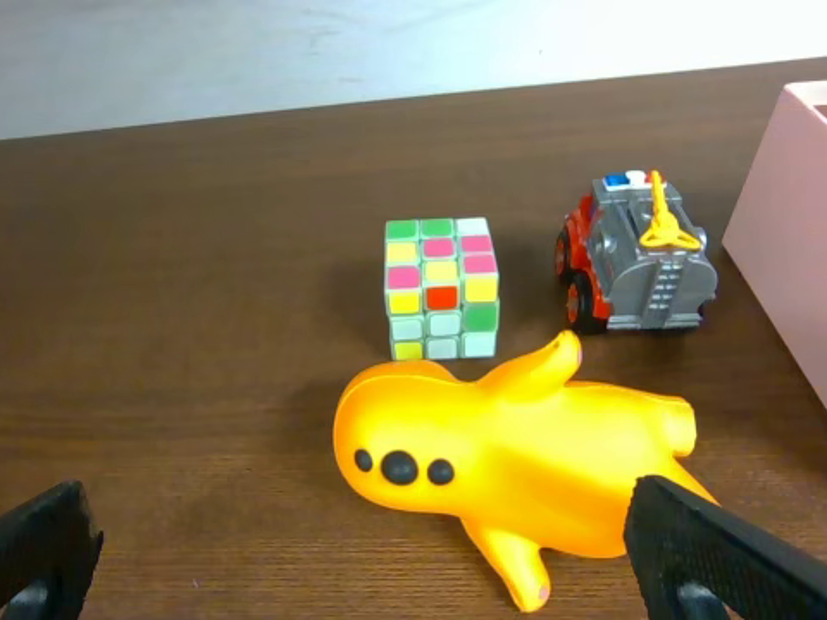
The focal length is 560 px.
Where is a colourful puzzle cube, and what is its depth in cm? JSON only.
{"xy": [440, 250], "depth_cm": 28.9}
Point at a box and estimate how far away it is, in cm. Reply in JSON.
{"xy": [822, 224], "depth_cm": 25.8}
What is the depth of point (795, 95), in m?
0.278
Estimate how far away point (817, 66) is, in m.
0.538
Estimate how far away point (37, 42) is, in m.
0.556
